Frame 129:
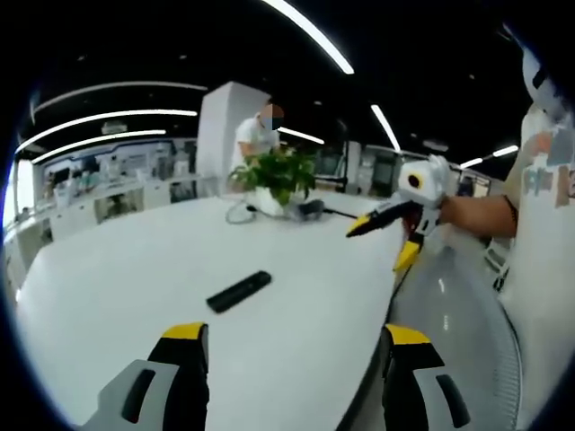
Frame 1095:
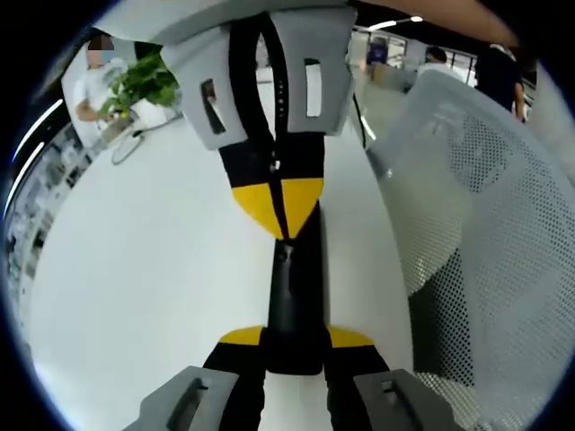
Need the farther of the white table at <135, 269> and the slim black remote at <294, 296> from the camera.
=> white table
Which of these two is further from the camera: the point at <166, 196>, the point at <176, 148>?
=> point at <176, 148>
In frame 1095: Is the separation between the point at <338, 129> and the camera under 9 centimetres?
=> Yep
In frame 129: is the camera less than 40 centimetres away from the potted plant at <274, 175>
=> Nope
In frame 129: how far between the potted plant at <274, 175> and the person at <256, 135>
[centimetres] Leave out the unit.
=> 84.9
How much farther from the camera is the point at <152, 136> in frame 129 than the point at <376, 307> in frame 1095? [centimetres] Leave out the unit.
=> 302.3
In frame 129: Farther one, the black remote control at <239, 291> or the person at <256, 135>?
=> person
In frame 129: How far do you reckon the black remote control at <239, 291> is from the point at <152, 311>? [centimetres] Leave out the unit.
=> 18.2
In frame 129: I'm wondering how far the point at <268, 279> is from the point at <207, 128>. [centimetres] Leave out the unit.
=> 318.4
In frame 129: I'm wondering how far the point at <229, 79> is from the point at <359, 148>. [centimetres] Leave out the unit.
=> 324.7
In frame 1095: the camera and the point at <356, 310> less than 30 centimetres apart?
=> Yep
